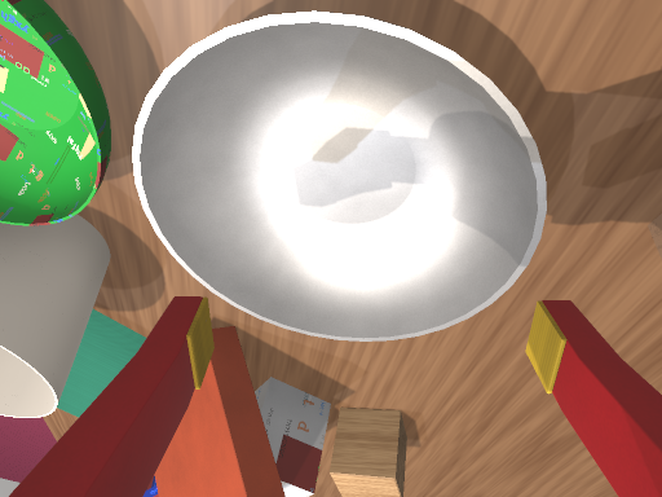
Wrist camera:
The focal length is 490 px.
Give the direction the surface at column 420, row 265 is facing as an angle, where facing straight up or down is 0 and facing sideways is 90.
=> 38 degrees
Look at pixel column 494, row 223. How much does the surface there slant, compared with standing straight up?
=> 42 degrees
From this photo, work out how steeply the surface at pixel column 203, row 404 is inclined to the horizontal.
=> 55 degrees
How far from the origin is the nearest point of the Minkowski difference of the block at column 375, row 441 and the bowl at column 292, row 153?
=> 14.5 cm
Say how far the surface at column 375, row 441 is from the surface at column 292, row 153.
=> 23.8 cm
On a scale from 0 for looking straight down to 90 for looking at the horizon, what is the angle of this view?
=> 46 degrees
